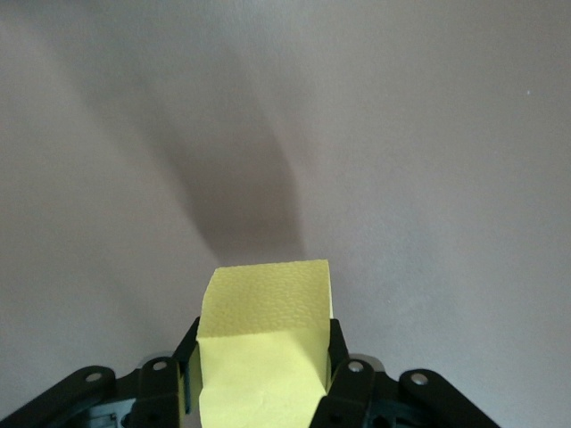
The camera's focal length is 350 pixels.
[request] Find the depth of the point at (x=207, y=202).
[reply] 24.3cm
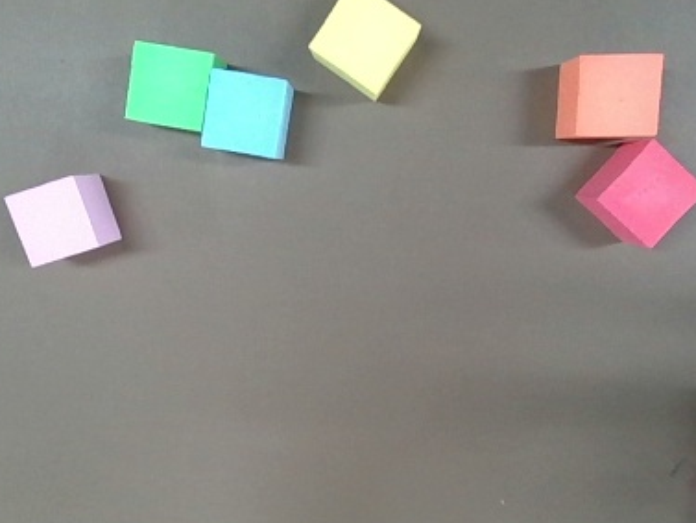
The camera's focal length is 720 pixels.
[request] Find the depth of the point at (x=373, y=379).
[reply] 64.5cm
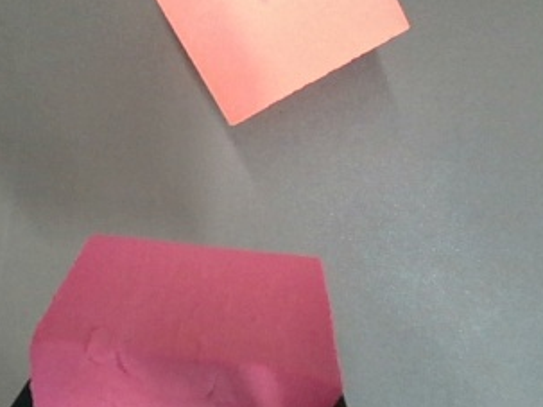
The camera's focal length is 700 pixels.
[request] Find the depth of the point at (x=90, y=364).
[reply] 13.0cm
